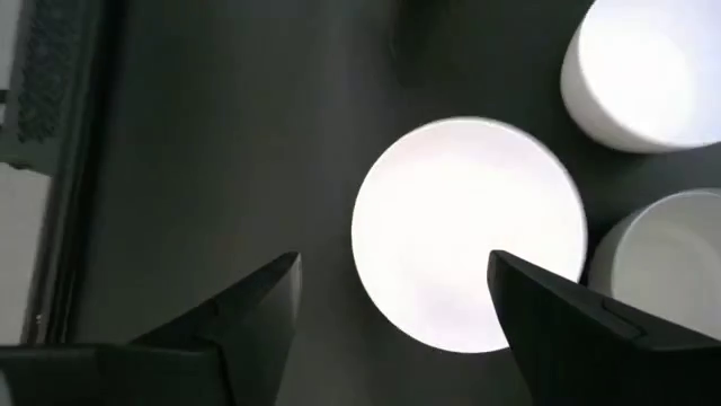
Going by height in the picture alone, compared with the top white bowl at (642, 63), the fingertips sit lower.
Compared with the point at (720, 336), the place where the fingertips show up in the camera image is higher.
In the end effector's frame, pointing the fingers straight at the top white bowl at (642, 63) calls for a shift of 239 millimeters right and 65 millimeters up.
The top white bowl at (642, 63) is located 352 millimeters from the end effector's fingertips.
